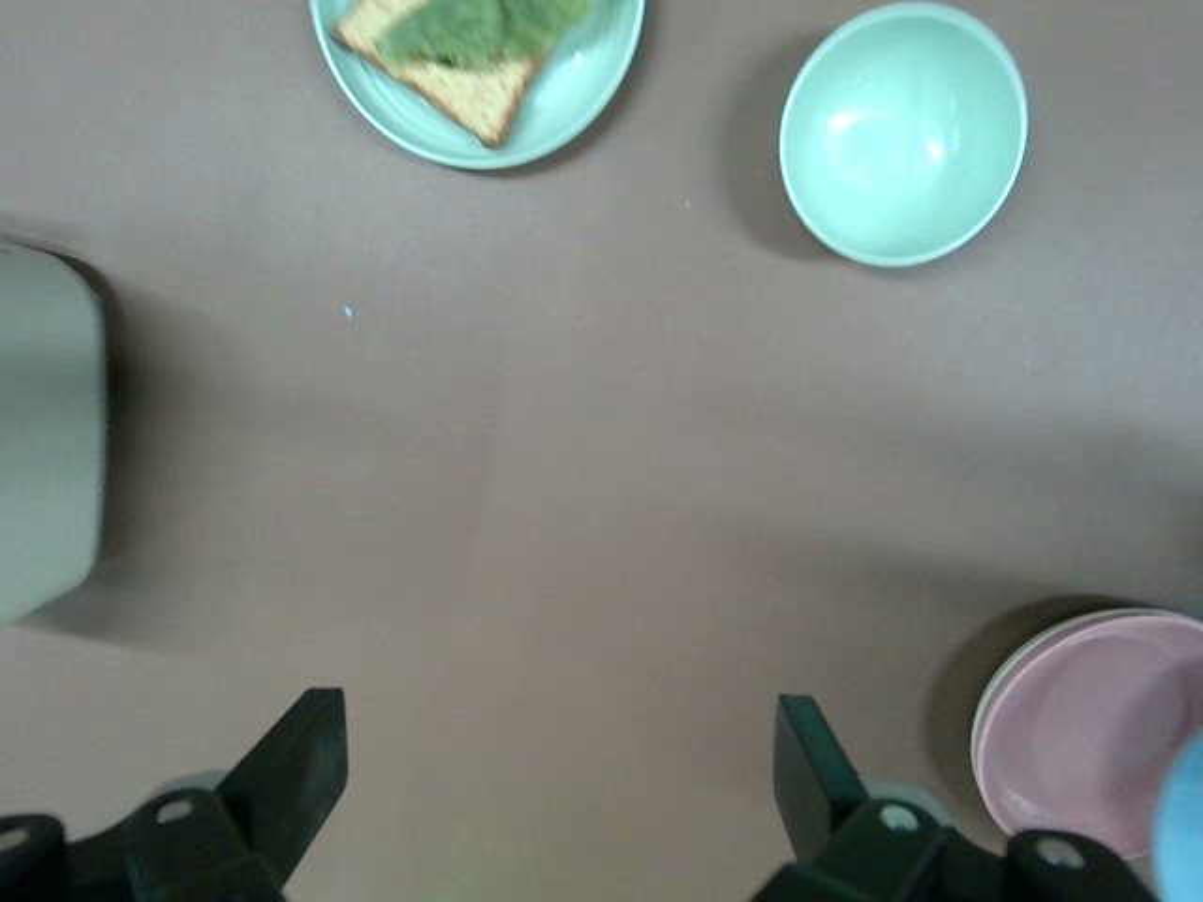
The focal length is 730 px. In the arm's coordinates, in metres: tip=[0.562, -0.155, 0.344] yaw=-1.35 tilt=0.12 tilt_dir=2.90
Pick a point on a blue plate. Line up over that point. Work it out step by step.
Blue plate: at (578, 79)
Spot straight below the gripper: (619, 450)
Gap right in the picture ≈ -0.020 m
Gap up in the picture ≈ 0.234 m
Picture right, in the arm's axes = (cos(yaw), sin(yaw)) = (cos(-1.35), sin(-1.35)) = (0.219, -0.976)
Picture up, in the arm's axes = (-sin(yaw), cos(yaw)) = (0.976, 0.219)
Move = gap right × picture right + gap up × picture up = -0.020 × (0.219, -0.976) + 0.234 × (0.976, 0.219) = (0.224, 0.071) m
Goal = tip + move = (0.562, -0.155) + (0.224, 0.071) = (0.786, -0.084) m
Length of the move = √(0.224² + 0.071²) = 0.235 m
Lined up already (within 0.02 m)? 0.235 ≥ 0.02, so no
